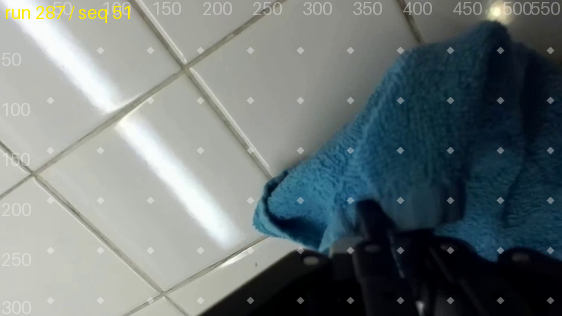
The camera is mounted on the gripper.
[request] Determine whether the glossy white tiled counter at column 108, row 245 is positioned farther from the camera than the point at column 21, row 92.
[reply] Yes
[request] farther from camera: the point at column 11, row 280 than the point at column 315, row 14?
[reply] Yes
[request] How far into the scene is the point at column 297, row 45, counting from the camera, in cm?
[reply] 22.7
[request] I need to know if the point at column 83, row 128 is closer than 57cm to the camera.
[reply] Yes
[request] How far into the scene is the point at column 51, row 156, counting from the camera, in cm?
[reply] 25.7
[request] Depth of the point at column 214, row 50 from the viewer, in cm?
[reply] 22.9
